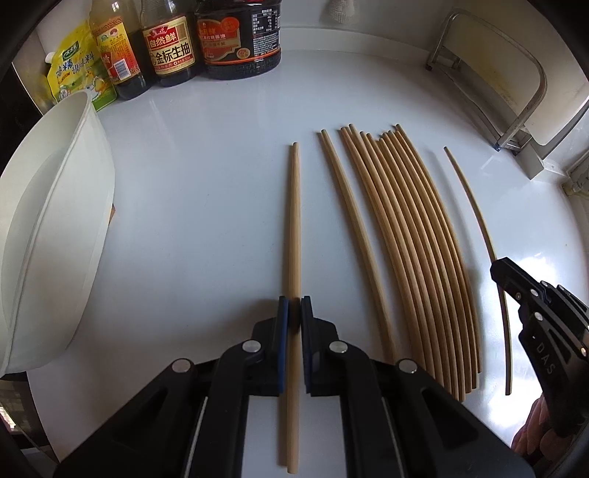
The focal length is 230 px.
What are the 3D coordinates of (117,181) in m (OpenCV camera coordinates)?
(-0.164, -0.060, 0.156)

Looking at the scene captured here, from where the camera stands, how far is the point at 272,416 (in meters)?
0.105

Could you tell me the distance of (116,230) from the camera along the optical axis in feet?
0.458

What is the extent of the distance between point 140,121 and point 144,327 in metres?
0.222

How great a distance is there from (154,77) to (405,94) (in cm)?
34.6

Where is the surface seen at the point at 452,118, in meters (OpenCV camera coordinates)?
(0.215, -0.174, 0.212)

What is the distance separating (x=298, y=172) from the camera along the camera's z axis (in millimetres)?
159

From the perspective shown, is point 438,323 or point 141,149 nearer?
point 438,323

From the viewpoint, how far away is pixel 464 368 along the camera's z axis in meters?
0.111

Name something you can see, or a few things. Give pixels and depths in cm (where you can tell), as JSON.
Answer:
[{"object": "white tabletop", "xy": [220, 220], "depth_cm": 14.6}, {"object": "white bowl", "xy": [55, 228]}]

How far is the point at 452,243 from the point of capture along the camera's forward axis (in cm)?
14.3

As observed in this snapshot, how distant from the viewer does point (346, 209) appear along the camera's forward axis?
0.501 ft

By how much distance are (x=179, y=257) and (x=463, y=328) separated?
8.10 inches

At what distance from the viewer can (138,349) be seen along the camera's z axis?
11.2 cm

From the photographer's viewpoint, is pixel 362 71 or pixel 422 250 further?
pixel 362 71

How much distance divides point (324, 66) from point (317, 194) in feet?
0.717

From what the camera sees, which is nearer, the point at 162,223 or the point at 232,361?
the point at 232,361

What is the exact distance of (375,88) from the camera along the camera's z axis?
21.4 cm
